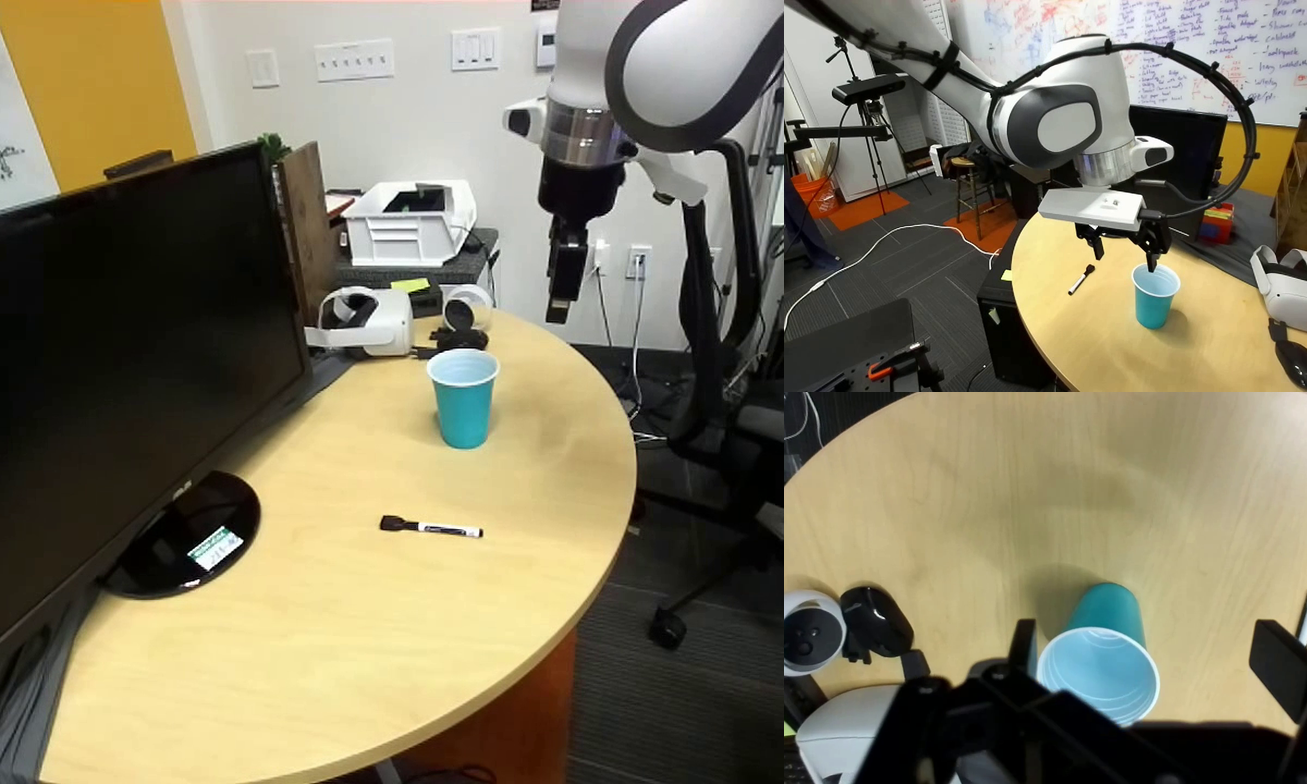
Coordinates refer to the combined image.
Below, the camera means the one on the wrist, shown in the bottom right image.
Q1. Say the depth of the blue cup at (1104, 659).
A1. 38.8 centimetres

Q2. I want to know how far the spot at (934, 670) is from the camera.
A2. 49.1 centimetres

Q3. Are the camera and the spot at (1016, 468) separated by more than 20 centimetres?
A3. Yes

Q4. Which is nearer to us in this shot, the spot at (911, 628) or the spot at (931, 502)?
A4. The spot at (931, 502)

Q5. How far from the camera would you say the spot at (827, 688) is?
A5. 53.8 centimetres

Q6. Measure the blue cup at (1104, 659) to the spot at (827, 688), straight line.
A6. 37.8 centimetres

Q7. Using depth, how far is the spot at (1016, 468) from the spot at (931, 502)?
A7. 9.4 centimetres

